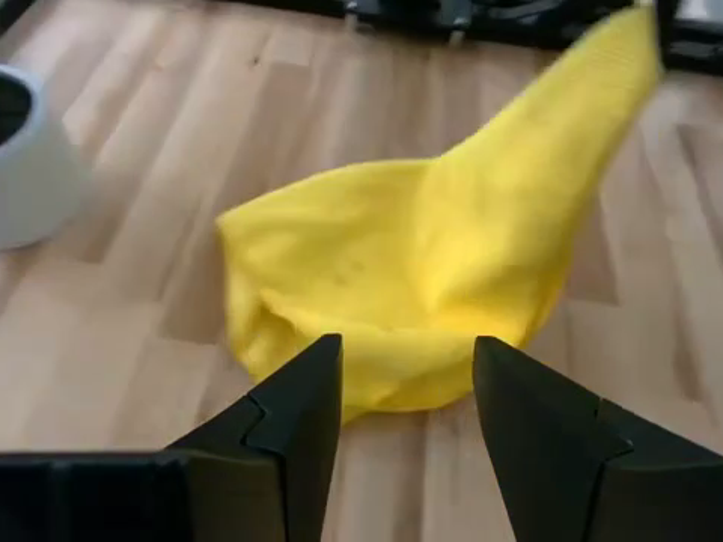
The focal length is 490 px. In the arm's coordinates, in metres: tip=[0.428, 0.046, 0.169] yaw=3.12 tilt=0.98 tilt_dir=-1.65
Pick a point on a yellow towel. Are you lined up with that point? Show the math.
Yellow towel: pixel (401, 253)
Spot straight below the gripper: (365, 513)
Gap right in the picture ≈ 0.021 m
Gap up in the picture ≈ 0.153 m
Picture right, in the arm's axes = (cos(yaw), sin(yaw)) = (cos(3.12), sin(3.12)) = (-1.000, 0.022)
Picture up, in the arm's axes = (-sin(yaw), cos(yaw)) = (-0.022, -1.000)
Move = gap right × picture right + gap up × picture up = 0.021 × (-1.000, 0.022) + 0.153 × (-0.022, -1.000) = (-0.024, -0.153) m
Target = tip + move = (0.428, 0.046) + (-0.024, -0.153) = (0.404, -0.107) m
Distance to move = √((-0.024)² + (-0.153)²) = 0.155 m
Lined up (within 0.02 m)? 0.155 ≥ 0.02, so no
